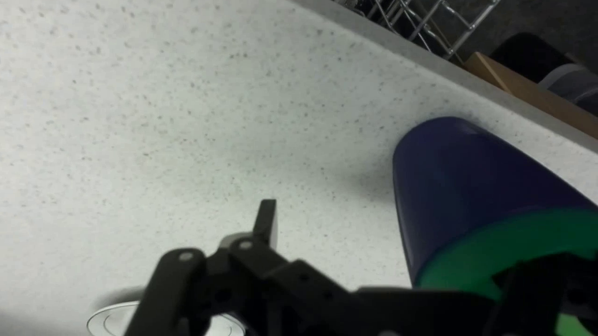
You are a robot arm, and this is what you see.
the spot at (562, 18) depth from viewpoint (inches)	41.6
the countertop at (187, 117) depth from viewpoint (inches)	6.9
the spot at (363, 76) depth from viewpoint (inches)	6.5
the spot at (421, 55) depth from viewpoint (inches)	6.7
